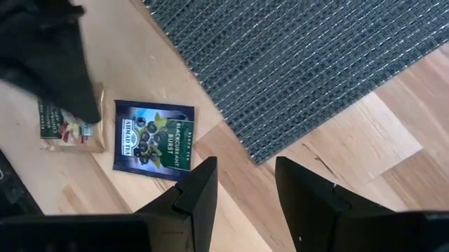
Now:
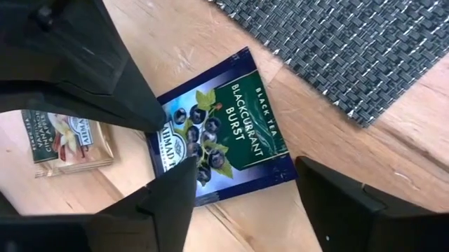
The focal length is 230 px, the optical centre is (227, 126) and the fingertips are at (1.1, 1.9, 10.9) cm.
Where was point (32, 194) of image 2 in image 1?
[32, 160]
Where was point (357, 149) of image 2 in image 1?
[253, 176]
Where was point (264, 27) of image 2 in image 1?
[217, 95]
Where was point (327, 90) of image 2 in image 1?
[243, 140]
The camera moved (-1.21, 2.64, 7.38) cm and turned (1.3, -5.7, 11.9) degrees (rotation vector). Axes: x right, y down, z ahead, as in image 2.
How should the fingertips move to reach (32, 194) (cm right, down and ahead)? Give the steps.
In image 1: (32, 160)
Lens distortion: small
With the camera's turn undone = (32, 160) rotated by (-1.3, 5.7, -11.9) degrees = (78, 197)
Shift in x = 78 - 32 = 46 px
Pixels from centre = 78 - 227 = -149 px
Depth = (focal length * move right - pixels from centre * move ahead) / shift = (230 * (-1.21) - (-149) * 7.38) / 46 = (-278.3 - (-1099.62)) / 46 = 821.32 / 46 = 17.9 cm
Right of the camera ~ -15.5 cm
Down from the camera ~ 5.5 cm
From the fingertips = (right, down, depth) - fingertips = (-15.5, 5.5, 17.9) - (1.1, 1.9, 10.9) = (-16.6, 3.6, 7.0) cm
If I closed now, would that point be between the fingertips? no
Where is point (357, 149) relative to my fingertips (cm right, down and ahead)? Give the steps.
In image 1: (253, 176)
Lens distortion: small
With the camera's turn undone = (253, 176) rotated by (-1.3, 5.7, -11.9) degrees = (287, 173)
Shift in x = 287 - 357 = -70 px
Pixels from centre = 287 - 227 = 60 px
Depth = (focal length * move right - pixels from centre * move ahead) / shift = (230 * (-1.21) - 60 * 7.38) / (-70) = (-278.3 - 442.8) / (-70) = -721.1 / (-70) = 10.3 cm
Right of the camera = (x - centre x) * depth / focal length = (357 - 227) * 10.3 / 230 = 5.8 cm
Down from the camera = (y - centre y) * depth / focal length = (149 - 126) * 10.3 / 230 = 1.0 cm
From the fingertips = (right, down, depth) - fingertips = (5.8, 1.0, 10.3) - (1.1, 1.9, 10.9) = (4.7, -0.9, -0.6) cm
If I closed now, would that point be between the fingertips? maybe
